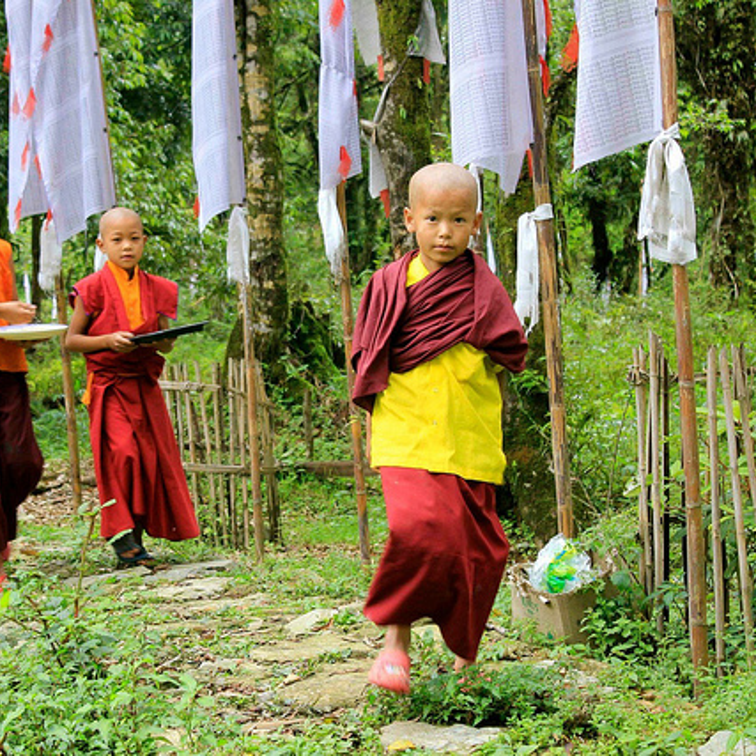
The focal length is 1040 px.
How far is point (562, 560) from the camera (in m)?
3.912
